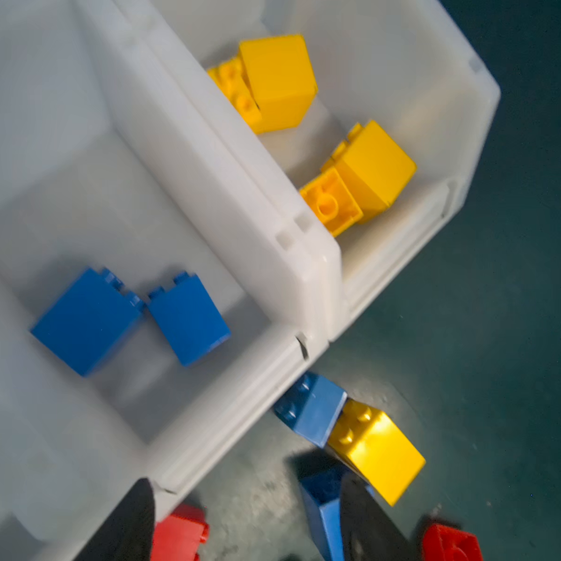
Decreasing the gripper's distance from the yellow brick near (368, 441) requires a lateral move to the right.
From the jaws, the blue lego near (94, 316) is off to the left as seen in the photo.
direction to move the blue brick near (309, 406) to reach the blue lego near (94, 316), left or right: left
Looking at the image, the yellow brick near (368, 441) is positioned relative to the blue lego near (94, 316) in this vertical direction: down.
